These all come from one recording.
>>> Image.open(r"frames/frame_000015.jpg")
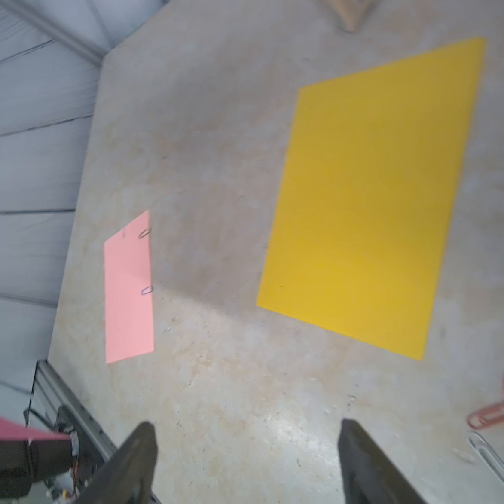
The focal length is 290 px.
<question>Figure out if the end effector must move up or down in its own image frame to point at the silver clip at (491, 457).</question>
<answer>Down</answer>
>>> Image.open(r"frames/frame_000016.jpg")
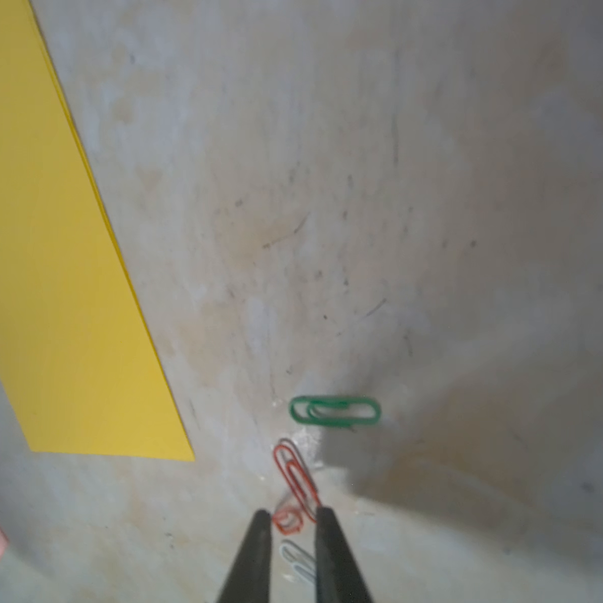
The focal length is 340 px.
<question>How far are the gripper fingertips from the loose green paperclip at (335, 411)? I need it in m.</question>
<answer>About 0.030 m</answer>
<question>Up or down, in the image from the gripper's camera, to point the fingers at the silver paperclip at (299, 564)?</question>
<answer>Down</answer>
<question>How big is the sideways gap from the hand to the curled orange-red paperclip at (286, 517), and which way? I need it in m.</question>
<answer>0.004 m to the left</answer>
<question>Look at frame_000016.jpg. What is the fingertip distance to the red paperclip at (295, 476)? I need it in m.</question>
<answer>About 0.015 m</answer>
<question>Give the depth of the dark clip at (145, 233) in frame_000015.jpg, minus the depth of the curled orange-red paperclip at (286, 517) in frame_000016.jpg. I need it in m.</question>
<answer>0.331 m</answer>
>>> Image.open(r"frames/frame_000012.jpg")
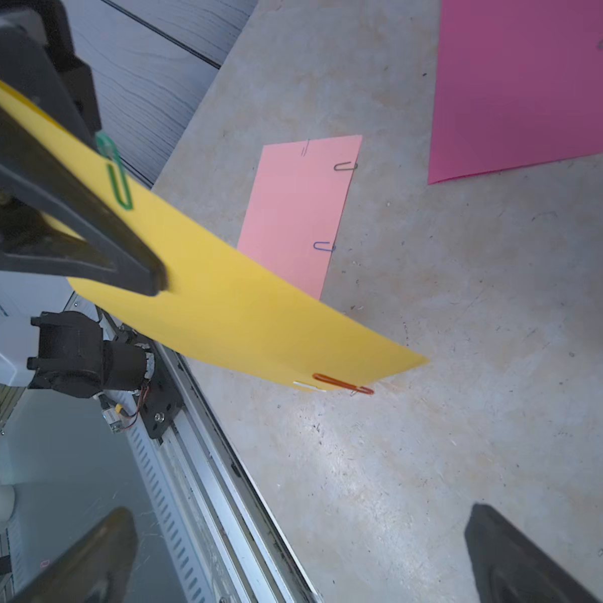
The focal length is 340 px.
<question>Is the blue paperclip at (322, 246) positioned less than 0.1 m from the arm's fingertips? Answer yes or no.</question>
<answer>No</answer>
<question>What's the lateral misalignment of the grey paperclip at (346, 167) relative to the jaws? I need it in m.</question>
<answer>0.043 m to the right</answer>
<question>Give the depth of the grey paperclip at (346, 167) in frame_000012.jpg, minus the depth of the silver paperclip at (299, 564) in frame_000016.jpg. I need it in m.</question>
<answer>0.250 m</answer>
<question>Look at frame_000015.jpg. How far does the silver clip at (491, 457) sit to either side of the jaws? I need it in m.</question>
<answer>0.139 m to the right</answer>
